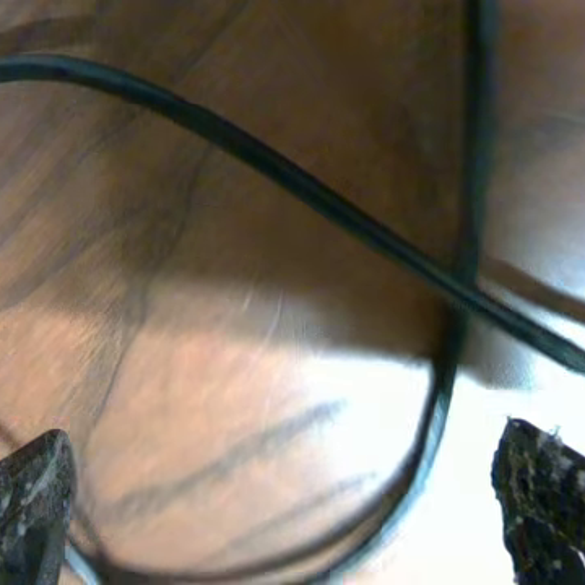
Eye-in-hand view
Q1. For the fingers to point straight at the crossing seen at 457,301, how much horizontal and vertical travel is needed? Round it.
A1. 4 cm to the right; 2 cm up

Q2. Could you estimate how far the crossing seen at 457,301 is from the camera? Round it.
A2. 11 cm

